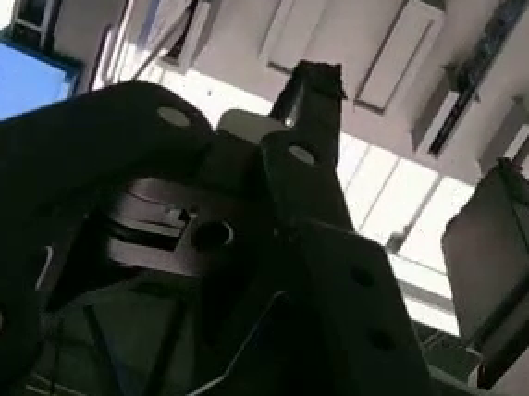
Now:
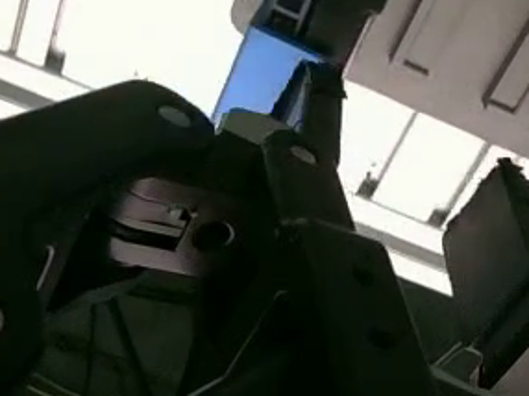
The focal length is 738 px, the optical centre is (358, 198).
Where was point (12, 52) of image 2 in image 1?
out of view
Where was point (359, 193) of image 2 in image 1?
hidden
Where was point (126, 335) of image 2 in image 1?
[95, 327]
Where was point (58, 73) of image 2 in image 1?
out of view
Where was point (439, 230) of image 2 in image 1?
hidden
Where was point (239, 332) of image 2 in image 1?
on the gripper
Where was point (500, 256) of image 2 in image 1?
on the gripper
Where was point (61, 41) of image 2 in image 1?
out of view
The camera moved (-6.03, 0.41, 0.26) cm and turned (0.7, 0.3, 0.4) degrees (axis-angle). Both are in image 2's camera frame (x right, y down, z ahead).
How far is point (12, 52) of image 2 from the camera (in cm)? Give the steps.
Match in image 1: out of view, so can't triangulate
Estimated depth ≈ 33.6 cm
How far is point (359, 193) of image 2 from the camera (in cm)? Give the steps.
Match in image 1: hidden, so can't triangulate
Estimated depth ≈ 37.4 cm
